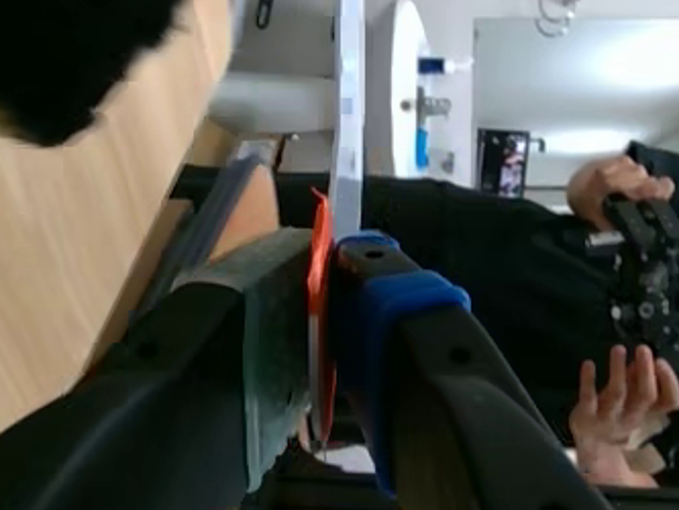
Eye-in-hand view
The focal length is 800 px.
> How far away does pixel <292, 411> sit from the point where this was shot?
Maybe 11.8 cm.
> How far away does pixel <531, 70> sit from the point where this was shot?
Maybe 260.9 cm.
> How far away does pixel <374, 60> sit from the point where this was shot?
Maybe 214.3 cm.
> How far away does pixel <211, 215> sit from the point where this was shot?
Maybe 60.3 cm.
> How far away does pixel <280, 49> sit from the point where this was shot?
Maybe 255.1 cm.
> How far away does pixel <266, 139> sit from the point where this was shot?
Maybe 242.9 cm.
